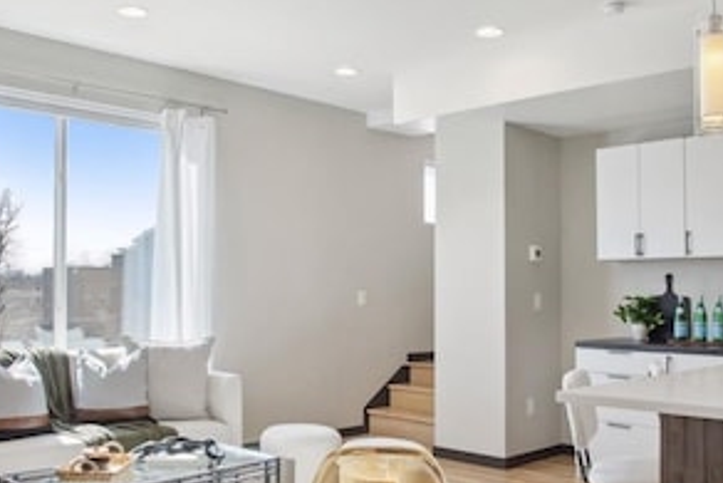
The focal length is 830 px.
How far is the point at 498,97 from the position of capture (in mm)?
5203

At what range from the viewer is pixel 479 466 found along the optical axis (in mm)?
5530

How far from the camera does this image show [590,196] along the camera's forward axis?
6.07 metres

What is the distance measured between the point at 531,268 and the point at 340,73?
188cm

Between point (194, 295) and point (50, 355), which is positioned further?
point (194, 295)

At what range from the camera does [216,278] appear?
19.5ft

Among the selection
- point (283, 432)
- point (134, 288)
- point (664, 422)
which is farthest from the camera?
point (134, 288)

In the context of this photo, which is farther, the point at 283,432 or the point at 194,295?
the point at 194,295

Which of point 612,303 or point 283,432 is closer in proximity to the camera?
point 283,432

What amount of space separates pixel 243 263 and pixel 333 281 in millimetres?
897

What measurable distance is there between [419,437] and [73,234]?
291 cm

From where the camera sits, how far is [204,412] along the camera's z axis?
4937 mm

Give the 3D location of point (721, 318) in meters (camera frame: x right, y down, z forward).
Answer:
(2.26, 0.49, 5.18)

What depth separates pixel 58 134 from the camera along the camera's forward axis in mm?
5369

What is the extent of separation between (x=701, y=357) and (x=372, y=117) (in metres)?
3.38

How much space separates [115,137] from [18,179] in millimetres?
741

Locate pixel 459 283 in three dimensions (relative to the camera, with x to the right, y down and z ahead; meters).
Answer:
(0.68, 0.31, 5.81)

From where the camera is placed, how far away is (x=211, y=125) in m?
5.90

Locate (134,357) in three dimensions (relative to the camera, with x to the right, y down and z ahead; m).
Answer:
(-1.34, 0.70, 4.89)

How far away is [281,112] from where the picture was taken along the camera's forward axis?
6.48 meters

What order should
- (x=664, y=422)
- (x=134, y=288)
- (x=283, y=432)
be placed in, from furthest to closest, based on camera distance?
(x=134, y=288) → (x=283, y=432) → (x=664, y=422)

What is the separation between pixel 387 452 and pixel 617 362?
3.68m

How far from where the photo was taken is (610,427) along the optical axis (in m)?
4.73
